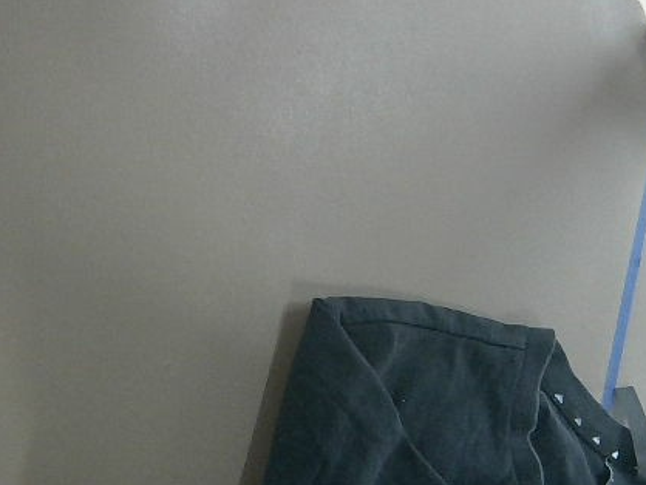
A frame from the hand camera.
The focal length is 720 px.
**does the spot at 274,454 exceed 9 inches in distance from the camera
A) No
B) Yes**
B)

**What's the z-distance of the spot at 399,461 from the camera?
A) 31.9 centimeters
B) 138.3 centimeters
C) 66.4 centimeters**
A)

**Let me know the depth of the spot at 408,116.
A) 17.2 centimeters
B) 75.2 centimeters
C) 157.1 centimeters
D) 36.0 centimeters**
D)

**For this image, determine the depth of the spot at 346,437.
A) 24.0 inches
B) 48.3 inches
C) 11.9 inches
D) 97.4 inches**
C)

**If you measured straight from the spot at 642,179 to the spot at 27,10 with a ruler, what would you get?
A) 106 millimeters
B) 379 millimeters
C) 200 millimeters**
B)

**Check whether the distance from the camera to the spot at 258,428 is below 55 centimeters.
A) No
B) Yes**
B)

